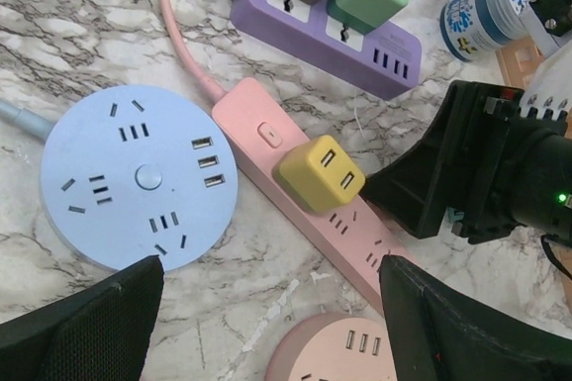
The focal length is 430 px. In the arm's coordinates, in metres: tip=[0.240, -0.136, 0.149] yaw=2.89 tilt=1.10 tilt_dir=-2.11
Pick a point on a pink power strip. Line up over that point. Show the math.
Pink power strip: at (347, 233)
Spot straight below the gripper: (181, 268)
Error right in the image ≈ 0.118 m
Error up in the image ≈ 0.026 m
Image right, in the arm's axes = (cos(yaw), sin(yaw)) = (cos(2.89), sin(2.89)) = (-0.969, 0.249)
Image up, in the arm's axes = (-sin(yaw), cos(yaw)) = (-0.249, -0.969)
Move = error right × image right + error up × image up = 0.118 × (-0.969, 0.249) + 0.026 × (-0.249, -0.969) = (-0.121, 0.004) m
Goal = tip + move = (0.240, -0.136) + (-0.121, 0.004) = (0.119, -0.132) m
Length of the move = √((-0.121)² + 0.004²) = 0.121 m
Lined up to begin with (within 0.02 m)? 0.121 ≥ 0.02, so no
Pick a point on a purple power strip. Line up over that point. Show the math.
Purple power strip: at (373, 59)
Spot straight below the gripper: (181, 268)
Error right in the image ≈ 0.144 m
Error up in the image ≈ 0.163 m
Image right, in the arm's axes = (cos(yaw), sin(yaw)) = (cos(2.89), sin(2.89)) = (-0.969, 0.249)
Image up, in the arm's axes = (-sin(yaw), cos(yaw)) = (-0.249, -0.969)
Move = error right × image right + error up × image up = 0.144 × (-0.969, 0.249) + 0.163 × (-0.249, -0.969) = (-0.180, -0.122) m
Goal = tip + move = (0.240, -0.136) + (-0.180, -0.122) = (0.060, -0.258) m
Length of the move = √((-0.180)² + (-0.122)²) = 0.217 m
Lined up to begin with (within 0.02 m)? 0.217 ≥ 0.02, so no
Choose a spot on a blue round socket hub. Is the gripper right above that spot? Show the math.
Blue round socket hub: at (138, 165)
Spot straight below the gripper: (181, 268)
Error right in the image ≈ -0.027 m
Error up in the image ≈ 0.057 m
Image right, in the arm's axes = (cos(yaw), sin(yaw)) = (cos(2.89), sin(2.89)) = (-0.969, 0.249)
Image up, in the arm's axes = (-sin(yaw), cos(yaw)) = (-0.249, -0.969)
Move = error right × image right + error up × image up = -0.027 × (-0.969, 0.249) + 0.057 × (-0.249, -0.969) = (0.012, -0.062) m
Goal = tip + move = (0.240, -0.136) + (0.012, -0.062) = (0.252, -0.198) m
Length of the move = √(0.012² + (-0.062)²) = 0.063 m
Lined up (within 0.02 m)? 0.063 ≥ 0.02, so no
